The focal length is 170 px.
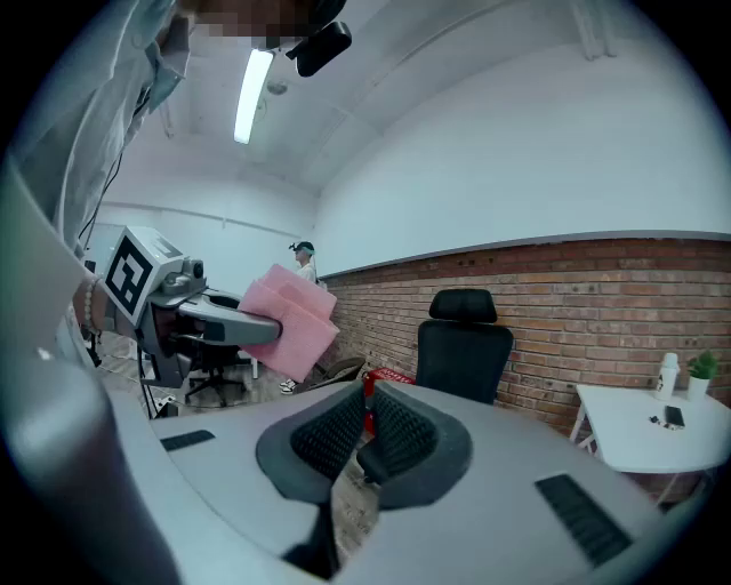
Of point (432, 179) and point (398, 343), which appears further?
point (398, 343)

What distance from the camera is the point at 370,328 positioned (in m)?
1.704

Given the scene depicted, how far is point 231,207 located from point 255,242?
68.3 cm

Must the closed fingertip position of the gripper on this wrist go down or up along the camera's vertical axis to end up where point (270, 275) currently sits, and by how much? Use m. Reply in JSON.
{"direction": "up", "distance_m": 0.070}

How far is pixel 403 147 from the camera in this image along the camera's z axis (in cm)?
140.4

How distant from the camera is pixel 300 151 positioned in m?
2.051

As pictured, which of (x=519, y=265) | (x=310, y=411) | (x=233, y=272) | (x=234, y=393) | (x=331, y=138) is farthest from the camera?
(x=233, y=272)

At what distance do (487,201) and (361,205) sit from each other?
135.2 centimetres

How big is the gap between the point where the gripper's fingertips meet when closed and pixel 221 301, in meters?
0.214

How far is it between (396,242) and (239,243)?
234.6 centimetres

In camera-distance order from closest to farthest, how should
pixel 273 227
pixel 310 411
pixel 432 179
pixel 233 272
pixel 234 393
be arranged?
pixel 310 411 < pixel 432 179 < pixel 234 393 < pixel 233 272 < pixel 273 227

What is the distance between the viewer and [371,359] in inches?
64.15

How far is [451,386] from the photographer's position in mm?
827

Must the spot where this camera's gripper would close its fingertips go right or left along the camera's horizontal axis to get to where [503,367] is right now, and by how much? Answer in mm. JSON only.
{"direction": "right", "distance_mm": 691}

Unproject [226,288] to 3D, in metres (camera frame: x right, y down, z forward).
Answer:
(-2.046, -0.025, 2.039)

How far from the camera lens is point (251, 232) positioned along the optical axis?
7.508 ft

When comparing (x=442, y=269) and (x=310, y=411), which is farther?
(x=442, y=269)

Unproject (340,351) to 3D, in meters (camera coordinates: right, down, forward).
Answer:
(-0.364, 0.766, 2.067)

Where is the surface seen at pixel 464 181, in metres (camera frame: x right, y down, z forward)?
(0.621, -0.720, 0.938)

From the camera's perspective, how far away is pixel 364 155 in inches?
76.46

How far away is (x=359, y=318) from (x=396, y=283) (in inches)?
24.29

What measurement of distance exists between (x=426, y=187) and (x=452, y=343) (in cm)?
112.9

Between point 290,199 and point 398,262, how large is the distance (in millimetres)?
2456

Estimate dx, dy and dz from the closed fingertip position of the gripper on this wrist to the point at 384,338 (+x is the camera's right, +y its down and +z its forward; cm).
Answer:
(13.8, 39.2, 143.0)

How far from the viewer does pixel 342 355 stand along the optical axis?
2032mm

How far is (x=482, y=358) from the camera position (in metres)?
0.795

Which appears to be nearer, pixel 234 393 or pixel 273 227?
pixel 234 393
